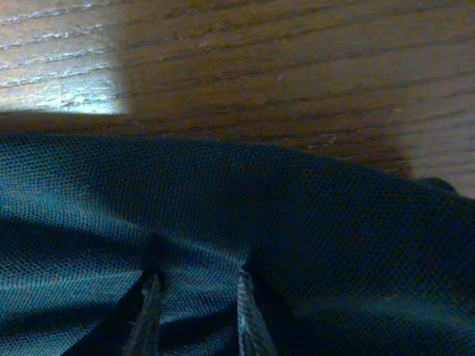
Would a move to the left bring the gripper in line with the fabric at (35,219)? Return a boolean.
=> true
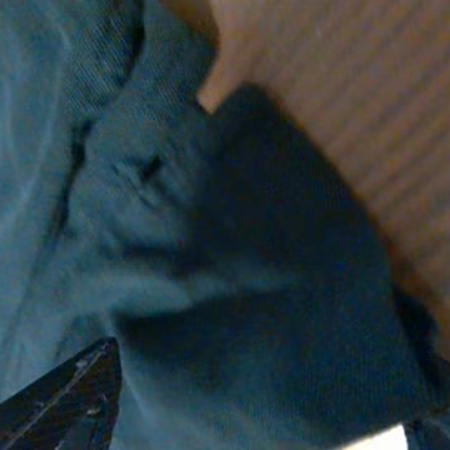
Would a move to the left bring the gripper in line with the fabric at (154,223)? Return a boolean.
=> true
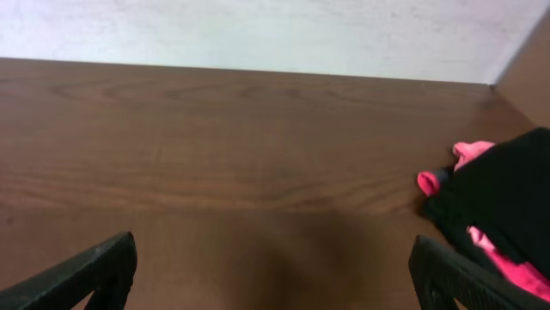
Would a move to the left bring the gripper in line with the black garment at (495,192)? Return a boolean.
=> false
